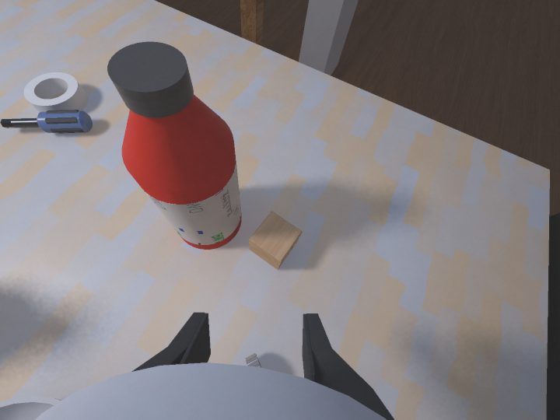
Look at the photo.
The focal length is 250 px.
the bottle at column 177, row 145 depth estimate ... 12 centimetres
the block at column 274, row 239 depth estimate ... 21 centimetres
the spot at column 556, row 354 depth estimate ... 29 centimetres
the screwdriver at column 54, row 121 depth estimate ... 25 centimetres
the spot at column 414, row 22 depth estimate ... 189 centimetres
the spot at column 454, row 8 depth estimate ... 203 centimetres
